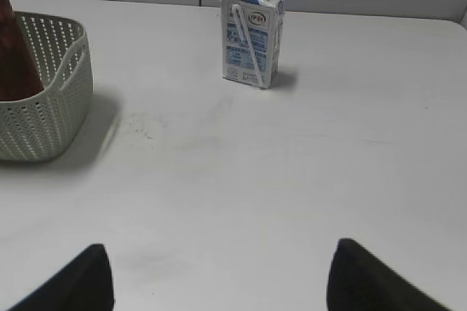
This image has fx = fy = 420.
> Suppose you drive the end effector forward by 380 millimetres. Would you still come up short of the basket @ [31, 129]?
no
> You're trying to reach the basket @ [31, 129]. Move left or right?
left
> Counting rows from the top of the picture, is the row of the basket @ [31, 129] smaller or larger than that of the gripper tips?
smaller
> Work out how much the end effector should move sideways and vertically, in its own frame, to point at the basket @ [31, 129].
left: 167 millimetres / down: 35 millimetres
